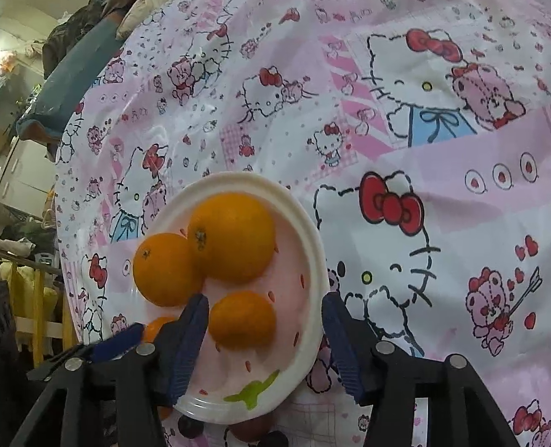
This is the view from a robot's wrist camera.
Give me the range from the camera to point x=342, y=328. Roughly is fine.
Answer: About 9 cm.
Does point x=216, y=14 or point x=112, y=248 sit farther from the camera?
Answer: Point x=216, y=14.
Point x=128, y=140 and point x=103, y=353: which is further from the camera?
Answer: Point x=128, y=140.
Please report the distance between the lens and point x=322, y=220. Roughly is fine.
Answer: About 17 cm.
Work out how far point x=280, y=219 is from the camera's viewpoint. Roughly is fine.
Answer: About 18 cm.
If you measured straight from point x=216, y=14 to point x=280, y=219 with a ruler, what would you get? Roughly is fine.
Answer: About 38 cm.
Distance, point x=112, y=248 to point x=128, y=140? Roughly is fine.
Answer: About 16 cm.
